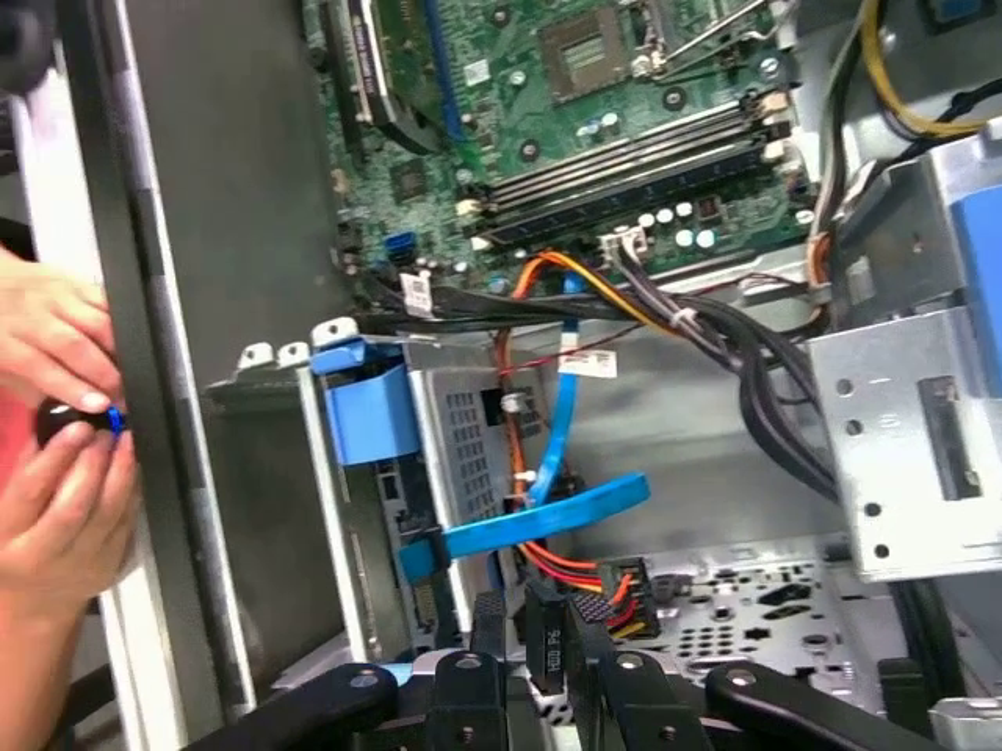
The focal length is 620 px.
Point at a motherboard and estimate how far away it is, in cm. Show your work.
Pixel: (503, 132)
Edges: (329, 147), (794, 147)
Span in pixels = 794 − 329 = 465 px
Actual span ≈ 25.3 cm
Distance from the camera = focal length × actual span ÷ span in pixels = 620 × 25.3 ÷ 465 = 33.7 cm
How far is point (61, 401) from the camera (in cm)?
41.3
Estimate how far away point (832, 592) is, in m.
0.249
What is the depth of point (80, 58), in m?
0.222
